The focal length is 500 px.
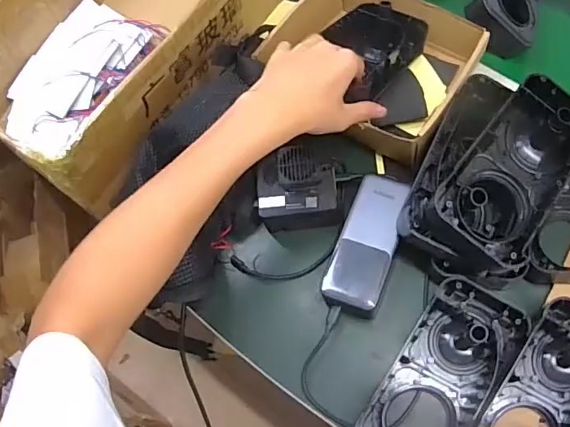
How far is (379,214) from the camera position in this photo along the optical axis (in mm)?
458

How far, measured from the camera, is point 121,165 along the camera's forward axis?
1.724 feet

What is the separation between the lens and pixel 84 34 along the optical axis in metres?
0.625

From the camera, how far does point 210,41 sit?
541mm

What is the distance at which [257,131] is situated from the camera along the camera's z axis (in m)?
0.395

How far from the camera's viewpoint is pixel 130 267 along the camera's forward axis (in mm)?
330

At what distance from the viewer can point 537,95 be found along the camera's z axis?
0.403 meters

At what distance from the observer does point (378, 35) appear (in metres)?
0.555
